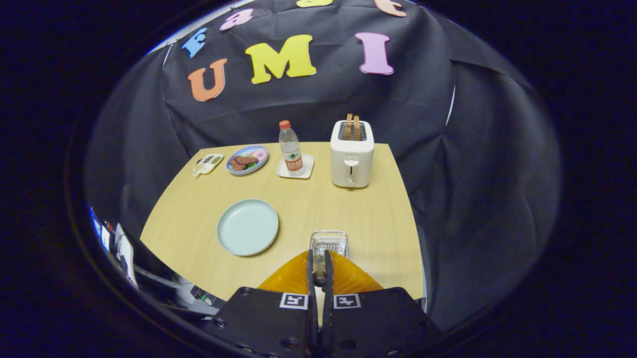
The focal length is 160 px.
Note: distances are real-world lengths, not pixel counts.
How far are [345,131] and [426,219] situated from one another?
891mm

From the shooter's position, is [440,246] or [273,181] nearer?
[273,181]

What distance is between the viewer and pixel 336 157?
0.436 meters

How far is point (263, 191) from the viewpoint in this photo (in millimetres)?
546

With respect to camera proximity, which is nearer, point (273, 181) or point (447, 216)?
point (273, 181)

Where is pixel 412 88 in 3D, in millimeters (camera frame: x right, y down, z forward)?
(452, -541, 573)

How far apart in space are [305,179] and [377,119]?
0.541m

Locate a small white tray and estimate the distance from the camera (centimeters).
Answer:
(306, 166), 61.5 centimeters

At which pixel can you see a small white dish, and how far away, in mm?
[208,164], 685 mm

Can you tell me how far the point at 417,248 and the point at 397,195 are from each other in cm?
21.4

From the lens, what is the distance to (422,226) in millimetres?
929

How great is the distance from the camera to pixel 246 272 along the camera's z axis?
309 millimetres

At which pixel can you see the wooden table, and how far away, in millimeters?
(318, 204), 486 millimeters

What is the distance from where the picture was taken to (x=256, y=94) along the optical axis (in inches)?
27.64

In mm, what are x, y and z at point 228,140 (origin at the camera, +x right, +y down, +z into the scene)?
(-642, -325, 917)

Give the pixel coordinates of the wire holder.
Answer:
(329, 242)

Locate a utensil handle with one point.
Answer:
[318,266]

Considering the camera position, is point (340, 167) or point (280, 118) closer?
point (340, 167)

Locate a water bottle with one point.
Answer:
(290, 149)

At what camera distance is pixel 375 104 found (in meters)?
0.694

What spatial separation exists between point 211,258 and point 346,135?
59.5cm

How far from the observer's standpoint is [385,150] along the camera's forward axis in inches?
26.91

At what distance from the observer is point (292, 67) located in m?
0.583
